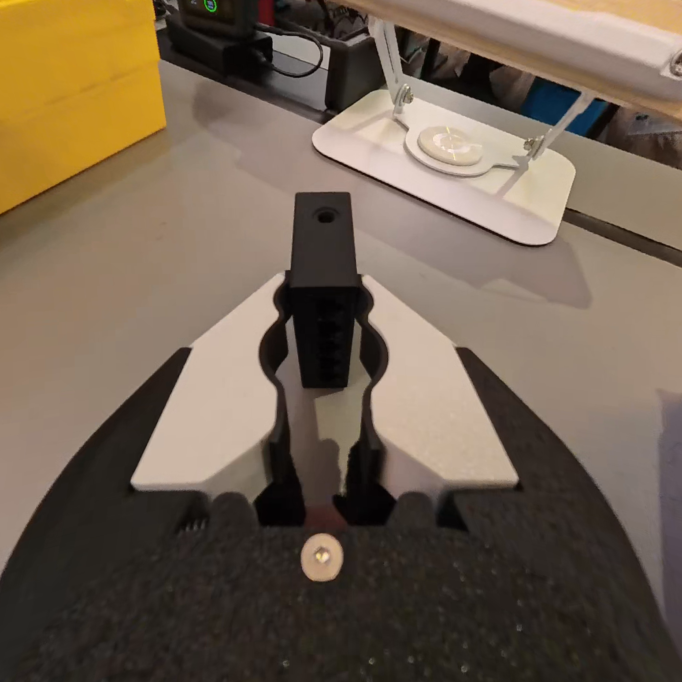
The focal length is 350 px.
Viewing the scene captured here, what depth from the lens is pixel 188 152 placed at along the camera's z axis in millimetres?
279

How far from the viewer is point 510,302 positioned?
24.3cm

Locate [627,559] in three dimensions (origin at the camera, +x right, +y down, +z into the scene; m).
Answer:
(0.042, 0.032, 0.057)

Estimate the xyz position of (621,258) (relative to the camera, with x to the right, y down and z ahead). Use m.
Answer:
(0.222, -0.068, 0.286)

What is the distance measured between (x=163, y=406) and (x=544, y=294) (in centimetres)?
25.6

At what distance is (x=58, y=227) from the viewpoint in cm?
21.9

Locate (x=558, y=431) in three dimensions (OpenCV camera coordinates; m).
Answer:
(0.115, 0.047, 0.199)

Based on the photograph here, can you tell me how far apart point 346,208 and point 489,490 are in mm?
113

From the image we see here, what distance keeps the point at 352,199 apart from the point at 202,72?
250 millimetres

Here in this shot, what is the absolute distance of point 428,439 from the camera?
73 millimetres

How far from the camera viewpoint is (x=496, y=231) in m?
0.28

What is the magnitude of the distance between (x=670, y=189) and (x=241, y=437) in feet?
1.57

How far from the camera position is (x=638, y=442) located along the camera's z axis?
203mm

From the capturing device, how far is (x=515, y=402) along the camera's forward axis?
8.1 cm

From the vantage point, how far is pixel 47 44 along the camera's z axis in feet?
0.60

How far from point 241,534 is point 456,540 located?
3.1 centimetres

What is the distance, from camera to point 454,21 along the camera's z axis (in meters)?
0.18
